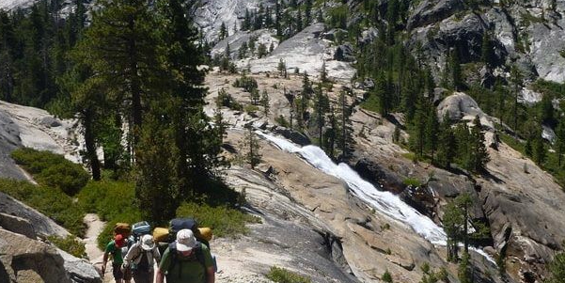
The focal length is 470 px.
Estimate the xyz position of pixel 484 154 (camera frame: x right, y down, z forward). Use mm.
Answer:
(32470, 2122, 72729)

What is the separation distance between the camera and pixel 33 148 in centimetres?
2971

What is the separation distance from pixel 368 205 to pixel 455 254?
11008 millimetres

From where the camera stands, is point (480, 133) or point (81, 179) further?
point (480, 133)

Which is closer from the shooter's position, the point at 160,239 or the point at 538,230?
the point at 160,239

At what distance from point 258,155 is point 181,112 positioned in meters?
22.6

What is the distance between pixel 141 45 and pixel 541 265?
56.3 m

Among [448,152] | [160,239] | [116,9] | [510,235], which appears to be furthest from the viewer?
[448,152]

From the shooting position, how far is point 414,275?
37024 mm

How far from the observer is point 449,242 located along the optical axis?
2039 inches

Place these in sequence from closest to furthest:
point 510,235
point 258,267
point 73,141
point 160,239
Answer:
1. point 160,239
2. point 258,267
3. point 73,141
4. point 510,235

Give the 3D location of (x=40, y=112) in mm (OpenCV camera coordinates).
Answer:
(-21099, -2540, 42776)

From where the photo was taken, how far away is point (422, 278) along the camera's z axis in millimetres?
34770

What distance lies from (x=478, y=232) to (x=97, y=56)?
52.2 m

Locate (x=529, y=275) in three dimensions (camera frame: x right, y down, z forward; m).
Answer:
(31.58, 17.08, 57.27)

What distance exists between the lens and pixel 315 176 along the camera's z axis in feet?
162

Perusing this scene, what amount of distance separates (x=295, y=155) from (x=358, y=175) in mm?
15434

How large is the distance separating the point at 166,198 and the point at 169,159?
1.57m

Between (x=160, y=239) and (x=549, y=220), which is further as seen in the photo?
(x=549, y=220)

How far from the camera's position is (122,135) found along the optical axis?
3309 cm

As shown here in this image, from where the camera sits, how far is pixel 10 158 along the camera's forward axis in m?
25.5

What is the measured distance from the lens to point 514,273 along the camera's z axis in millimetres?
57871

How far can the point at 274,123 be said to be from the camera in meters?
73.5
